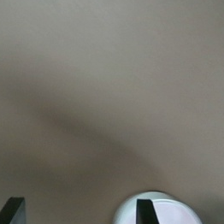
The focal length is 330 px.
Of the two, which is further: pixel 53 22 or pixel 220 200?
pixel 220 200

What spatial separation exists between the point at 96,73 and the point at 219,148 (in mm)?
212

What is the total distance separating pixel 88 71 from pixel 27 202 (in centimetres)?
20.3

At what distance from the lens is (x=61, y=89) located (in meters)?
0.433

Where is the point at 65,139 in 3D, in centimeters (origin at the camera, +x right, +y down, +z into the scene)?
(-6.4, 3.7, 45.3)

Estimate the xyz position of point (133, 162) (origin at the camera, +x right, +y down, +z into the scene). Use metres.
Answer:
(0.030, 0.071, 0.477)

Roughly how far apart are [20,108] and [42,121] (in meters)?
0.033

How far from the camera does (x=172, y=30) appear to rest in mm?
433

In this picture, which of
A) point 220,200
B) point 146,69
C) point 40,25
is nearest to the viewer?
point 40,25

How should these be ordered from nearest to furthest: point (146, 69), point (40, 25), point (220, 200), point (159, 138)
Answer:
1. point (40, 25)
2. point (146, 69)
3. point (159, 138)
4. point (220, 200)

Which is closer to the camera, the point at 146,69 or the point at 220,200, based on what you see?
the point at 146,69

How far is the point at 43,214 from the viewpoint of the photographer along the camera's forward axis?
477 millimetres

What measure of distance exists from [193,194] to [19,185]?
254 mm

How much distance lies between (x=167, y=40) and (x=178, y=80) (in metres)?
0.056

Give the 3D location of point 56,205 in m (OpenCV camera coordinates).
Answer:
(-0.079, 0.132, 0.477)

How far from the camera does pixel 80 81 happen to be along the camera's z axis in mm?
434

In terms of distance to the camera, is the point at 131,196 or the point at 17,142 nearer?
the point at 17,142

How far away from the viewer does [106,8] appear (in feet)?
1.355

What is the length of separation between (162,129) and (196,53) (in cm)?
11.4

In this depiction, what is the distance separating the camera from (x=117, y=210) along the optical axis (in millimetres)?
493

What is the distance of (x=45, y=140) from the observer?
44.9cm

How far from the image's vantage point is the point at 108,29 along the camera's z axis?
1.380ft

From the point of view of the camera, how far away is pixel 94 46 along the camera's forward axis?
42.4cm
